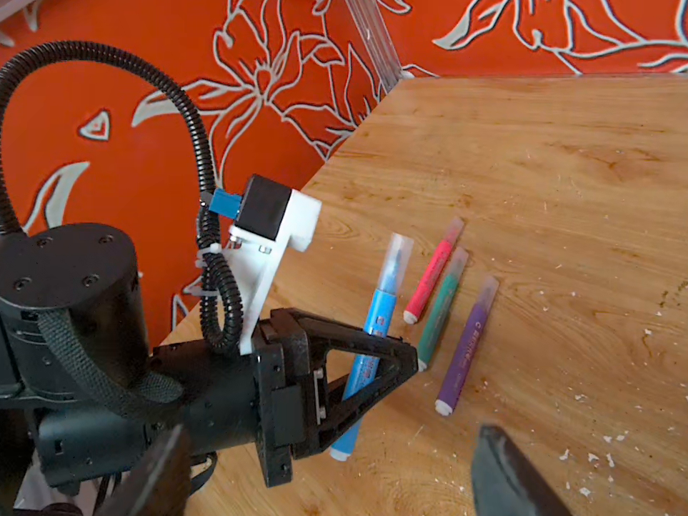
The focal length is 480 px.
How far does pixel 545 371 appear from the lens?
422mm

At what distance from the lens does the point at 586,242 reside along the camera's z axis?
0.479 m

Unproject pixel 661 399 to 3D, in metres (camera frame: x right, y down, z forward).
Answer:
(0.229, 0.092, 0.373)

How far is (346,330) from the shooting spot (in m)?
0.295

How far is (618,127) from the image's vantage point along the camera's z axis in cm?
55.6

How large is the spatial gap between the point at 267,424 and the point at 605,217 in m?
0.396

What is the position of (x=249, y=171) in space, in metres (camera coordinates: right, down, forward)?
(-0.155, -0.134, 0.768)

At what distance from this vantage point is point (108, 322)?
214mm

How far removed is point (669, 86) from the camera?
556mm

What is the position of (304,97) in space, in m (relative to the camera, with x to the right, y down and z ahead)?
(-0.069, -0.264, 0.805)

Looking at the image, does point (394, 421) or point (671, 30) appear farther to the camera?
point (671, 30)

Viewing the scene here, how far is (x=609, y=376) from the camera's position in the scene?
1.302 ft

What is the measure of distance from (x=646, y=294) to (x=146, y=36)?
635 millimetres

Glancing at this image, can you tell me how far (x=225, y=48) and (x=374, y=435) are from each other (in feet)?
1.772

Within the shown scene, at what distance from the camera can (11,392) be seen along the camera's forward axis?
0.734ft

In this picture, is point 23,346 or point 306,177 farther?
point 306,177

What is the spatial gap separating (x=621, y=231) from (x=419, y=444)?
267 millimetres

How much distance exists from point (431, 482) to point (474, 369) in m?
0.096

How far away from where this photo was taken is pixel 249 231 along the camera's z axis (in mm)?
272

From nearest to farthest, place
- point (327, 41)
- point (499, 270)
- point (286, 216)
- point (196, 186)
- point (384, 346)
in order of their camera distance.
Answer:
point (286, 216) → point (384, 346) → point (499, 270) → point (196, 186) → point (327, 41)

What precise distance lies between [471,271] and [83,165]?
19.41 inches

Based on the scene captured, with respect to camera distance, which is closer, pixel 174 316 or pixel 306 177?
pixel 174 316

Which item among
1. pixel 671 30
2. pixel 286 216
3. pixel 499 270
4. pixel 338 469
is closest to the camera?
pixel 286 216
